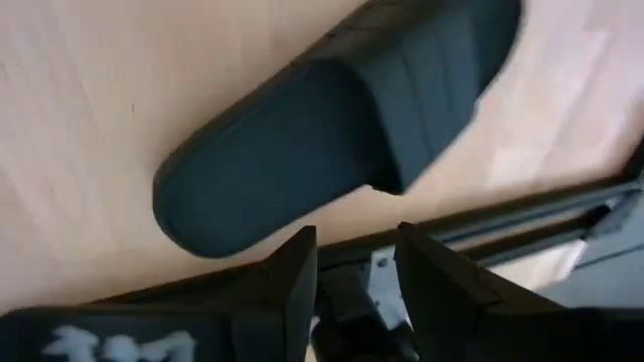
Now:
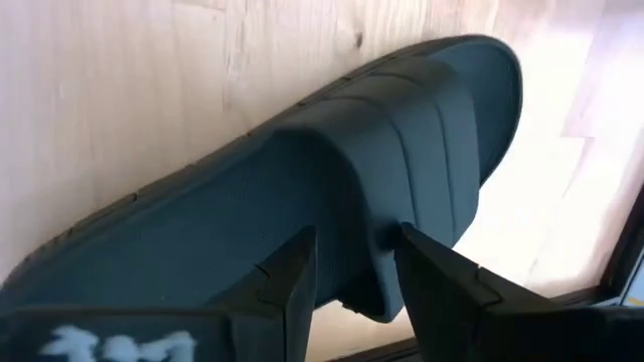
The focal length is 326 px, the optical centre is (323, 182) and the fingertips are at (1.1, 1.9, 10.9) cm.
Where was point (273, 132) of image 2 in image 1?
[310, 63]
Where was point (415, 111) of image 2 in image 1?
[418, 36]
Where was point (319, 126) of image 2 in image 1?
[345, 56]
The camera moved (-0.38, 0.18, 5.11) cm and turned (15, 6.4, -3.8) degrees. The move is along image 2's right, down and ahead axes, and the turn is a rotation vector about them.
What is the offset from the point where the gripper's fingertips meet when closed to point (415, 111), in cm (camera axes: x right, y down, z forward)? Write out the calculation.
Match in image 1: (418, 36)
Lens distortion: small
With the camera's turn undone = (418, 36) rotated by (-15, -6.4, 3.8) degrees = (380, 137)
Parallax in x = 380 - 415 = -35 px
Pixels from centre = 380 - 323 = 57 px
Depth = (focal length · move right - pixels from centre · move ahead) / parallax = (326 · (-0.38) - 57 · 5.11) / (-35) = (-123.88 - 291.27) / (-35) = -415.15 / (-35) = 11.9 cm
Right of the camera = (x - centre x) · depth / focal length = (415 - 323) · 11.9 / 326 = 3.4 cm
Down from the camera = (y - centre y) · depth / focal length = (111 - 182) · 11.9 / 326 = -2.6 cm
Offset = (right, down, depth) - fingertips = (3.4, -2.6, 11.9) - (1.1, 1.9, 10.9) = (2.3, -4.5, 1.0) cm
Would closing now pinch that exact spot? no
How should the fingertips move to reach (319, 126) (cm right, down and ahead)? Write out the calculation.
Match in image 1: (345, 56)
Lens distortion: small
With the camera's turn undone = (345, 56) rotated by (-15, -6.4, 3.8) degrees = (313, 148)
Parallax in y = 148 - 126 = 22 px
Pixels from centre = 148 - 182 = -34 px
Depth = (focal length · move down - pixels from centre · move ahead) / parallax = (326 · 0.18 - (-34) · 5.11) / 22 = (58.68 - (-173.74)) / 22 = 232.42 / 22 = 10.6 cm
Right of the camera = (x - centre x) · depth / focal length = (319 - 323) · 10.6 / 326 = -0.1 cm
Down from the camera = (y - centre y) · depth / focal length = (126 - 182) · 10.6 / 326 = -1.8 cm
Offset = (right, down, depth) - fingertips = (-0.1, -1.8, 10.6) - (1.1, 1.9, 10.9) = (-1.2, -3.7, -0.3) cm
Would closing now pinch that exact spot? no
